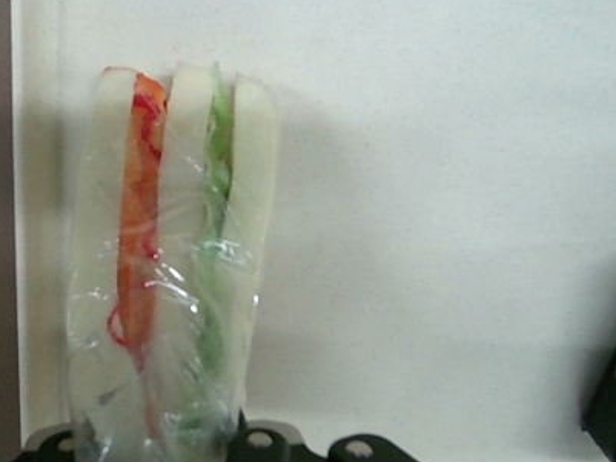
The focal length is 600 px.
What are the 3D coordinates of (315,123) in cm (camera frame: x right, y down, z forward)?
(0.2, -3.3, 18.4)

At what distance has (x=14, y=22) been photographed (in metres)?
0.169

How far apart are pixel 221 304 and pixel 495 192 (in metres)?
0.099

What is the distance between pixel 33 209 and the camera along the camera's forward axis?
0.189m

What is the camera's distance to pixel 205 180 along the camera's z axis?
0.148m

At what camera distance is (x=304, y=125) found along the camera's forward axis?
184mm

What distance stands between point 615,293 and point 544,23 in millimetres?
88

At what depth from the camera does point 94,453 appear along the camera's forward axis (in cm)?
11.4

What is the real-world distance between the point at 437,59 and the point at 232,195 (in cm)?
7.7

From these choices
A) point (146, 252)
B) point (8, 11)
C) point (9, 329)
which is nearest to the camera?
point (146, 252)

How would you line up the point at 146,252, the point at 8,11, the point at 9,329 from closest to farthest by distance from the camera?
the point at 146,252 < the point at 8,11 < the point at 9,329

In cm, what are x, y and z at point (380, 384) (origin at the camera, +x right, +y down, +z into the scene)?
(2.4, 5.2, 20.9)

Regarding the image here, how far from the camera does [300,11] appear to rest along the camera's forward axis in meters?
0.175

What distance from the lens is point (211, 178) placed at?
14.9 cm

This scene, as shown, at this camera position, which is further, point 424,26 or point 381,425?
point 381,425

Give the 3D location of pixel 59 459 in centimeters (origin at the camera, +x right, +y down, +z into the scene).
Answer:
(-4.9, 4.5, 11.3)

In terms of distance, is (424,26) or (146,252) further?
(424,26)

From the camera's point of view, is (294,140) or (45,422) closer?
(294,140)

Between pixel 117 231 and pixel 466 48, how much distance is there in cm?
11.4

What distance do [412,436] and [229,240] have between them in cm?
11.3

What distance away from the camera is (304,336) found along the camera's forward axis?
204 mm

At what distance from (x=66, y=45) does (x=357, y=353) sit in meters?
0.138

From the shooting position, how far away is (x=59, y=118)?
182mm
